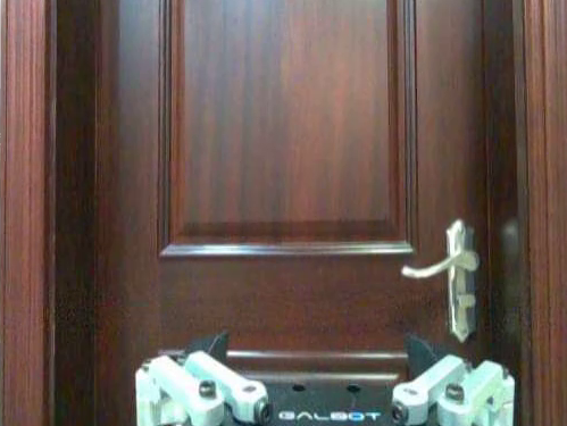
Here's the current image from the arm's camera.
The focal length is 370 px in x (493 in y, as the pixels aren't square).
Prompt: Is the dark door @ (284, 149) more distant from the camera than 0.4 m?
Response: yes

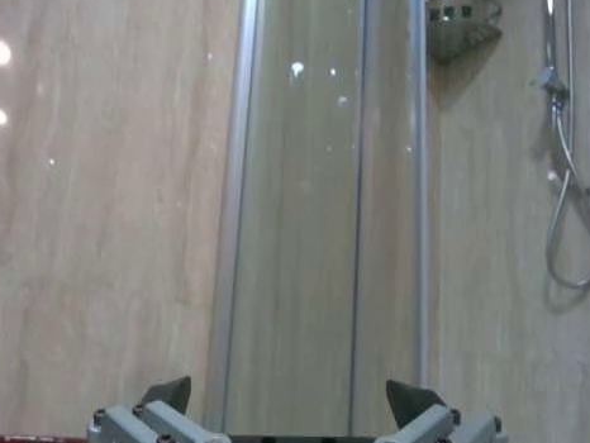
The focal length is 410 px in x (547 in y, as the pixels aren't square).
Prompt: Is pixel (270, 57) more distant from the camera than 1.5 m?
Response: no

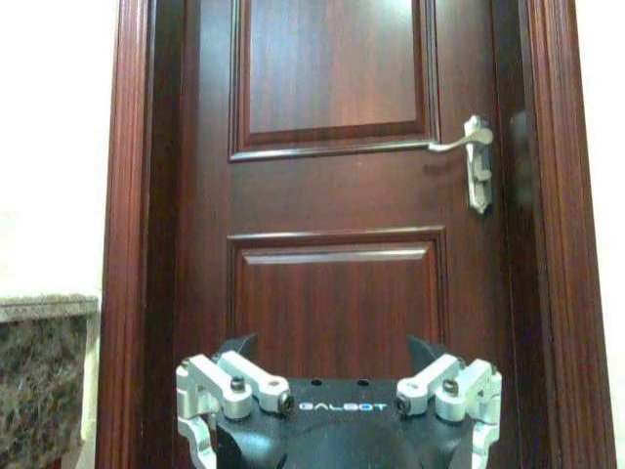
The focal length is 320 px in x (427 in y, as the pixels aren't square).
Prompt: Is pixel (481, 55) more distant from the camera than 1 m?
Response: no

